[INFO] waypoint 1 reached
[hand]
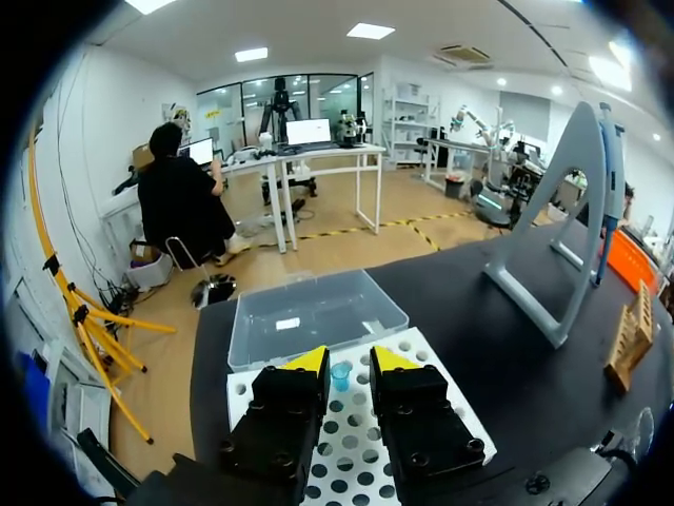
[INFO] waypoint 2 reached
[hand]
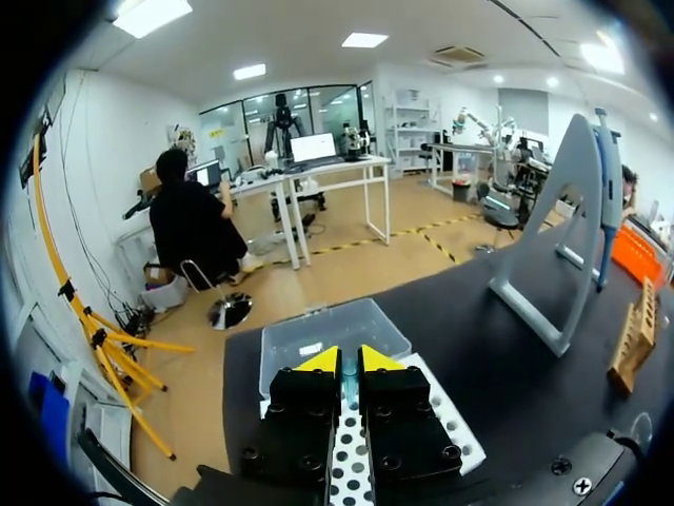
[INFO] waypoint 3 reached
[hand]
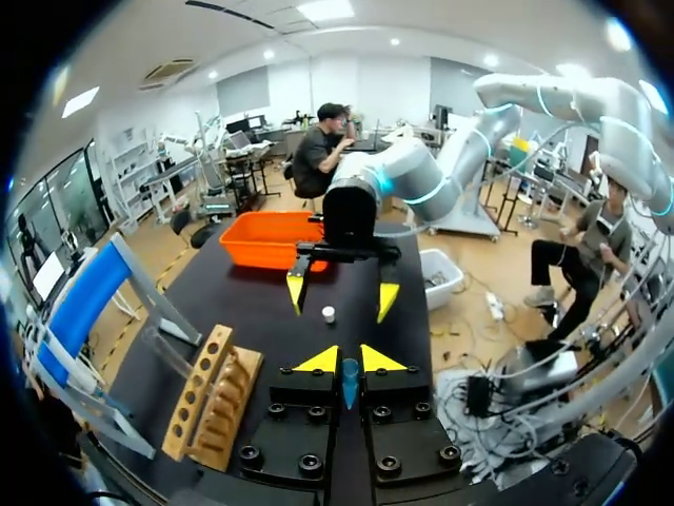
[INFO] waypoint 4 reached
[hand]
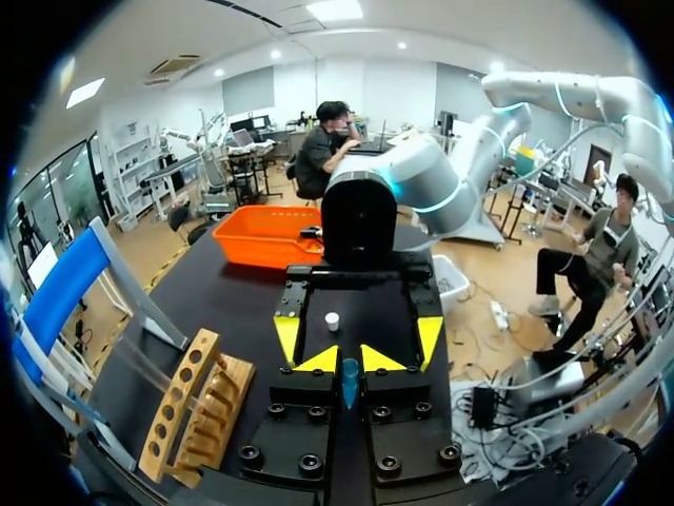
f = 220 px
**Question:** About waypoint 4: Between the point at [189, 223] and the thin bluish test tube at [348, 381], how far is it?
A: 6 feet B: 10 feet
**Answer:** B

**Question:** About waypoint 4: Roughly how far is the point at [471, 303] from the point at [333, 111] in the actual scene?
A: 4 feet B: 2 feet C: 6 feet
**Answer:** C

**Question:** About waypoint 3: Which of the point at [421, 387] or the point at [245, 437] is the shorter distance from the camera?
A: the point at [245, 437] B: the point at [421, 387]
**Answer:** B

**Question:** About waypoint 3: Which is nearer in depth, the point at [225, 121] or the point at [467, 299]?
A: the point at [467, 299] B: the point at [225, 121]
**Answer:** A

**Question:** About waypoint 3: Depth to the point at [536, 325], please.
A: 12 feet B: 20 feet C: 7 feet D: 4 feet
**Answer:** D

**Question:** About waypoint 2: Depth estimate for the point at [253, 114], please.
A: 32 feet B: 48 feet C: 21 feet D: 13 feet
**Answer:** D

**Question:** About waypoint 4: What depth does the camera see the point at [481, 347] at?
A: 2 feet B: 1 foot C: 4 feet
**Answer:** C

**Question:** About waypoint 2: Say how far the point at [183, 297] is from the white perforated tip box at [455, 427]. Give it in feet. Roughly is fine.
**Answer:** 7 feet

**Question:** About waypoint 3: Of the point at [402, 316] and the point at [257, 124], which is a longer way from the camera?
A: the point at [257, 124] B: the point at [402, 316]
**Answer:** A

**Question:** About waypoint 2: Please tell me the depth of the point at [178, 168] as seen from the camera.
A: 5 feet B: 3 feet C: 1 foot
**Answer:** B

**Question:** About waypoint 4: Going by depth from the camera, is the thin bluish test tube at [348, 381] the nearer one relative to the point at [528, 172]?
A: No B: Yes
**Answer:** B

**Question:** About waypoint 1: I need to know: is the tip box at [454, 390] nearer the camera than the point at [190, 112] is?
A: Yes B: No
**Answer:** A

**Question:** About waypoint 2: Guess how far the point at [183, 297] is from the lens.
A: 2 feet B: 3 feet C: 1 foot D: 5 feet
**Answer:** D

